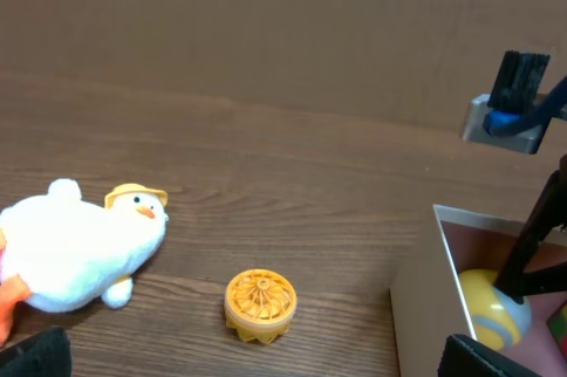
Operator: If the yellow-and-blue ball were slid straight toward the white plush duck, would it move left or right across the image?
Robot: Left
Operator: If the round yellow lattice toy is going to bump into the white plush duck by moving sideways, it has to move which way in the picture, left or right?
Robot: Left
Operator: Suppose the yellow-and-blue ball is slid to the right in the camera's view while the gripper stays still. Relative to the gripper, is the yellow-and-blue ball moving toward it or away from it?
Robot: Away from it
